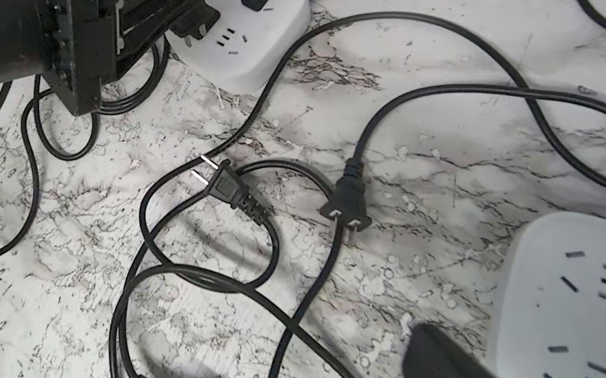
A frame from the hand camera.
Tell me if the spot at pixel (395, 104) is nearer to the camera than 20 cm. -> no
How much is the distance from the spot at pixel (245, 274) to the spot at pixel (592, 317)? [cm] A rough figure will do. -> roughly 18 cm
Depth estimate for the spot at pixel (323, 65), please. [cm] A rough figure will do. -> I'd say 35 cm.
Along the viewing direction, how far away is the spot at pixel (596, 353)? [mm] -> Approximately 256 mm.
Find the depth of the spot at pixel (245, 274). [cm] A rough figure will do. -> Its depth is about 32 cm.
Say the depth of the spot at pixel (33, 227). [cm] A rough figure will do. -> Maybe 35 cm.
